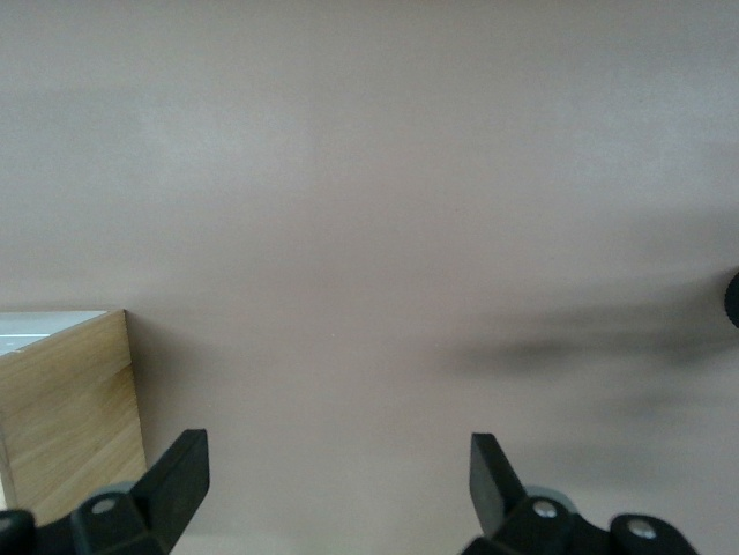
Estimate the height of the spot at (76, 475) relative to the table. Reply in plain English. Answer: Its height is 120 mm.
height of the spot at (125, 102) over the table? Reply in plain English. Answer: It's 0 mm up.
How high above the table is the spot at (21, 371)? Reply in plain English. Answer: Its height is 163 mm.
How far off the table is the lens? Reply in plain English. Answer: It's 541 mm up.
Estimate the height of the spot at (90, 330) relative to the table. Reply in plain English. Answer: It's 63 mm up.
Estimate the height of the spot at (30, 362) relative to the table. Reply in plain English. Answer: Its height is 151 mm.
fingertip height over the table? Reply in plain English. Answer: The tips are 392 mm up.
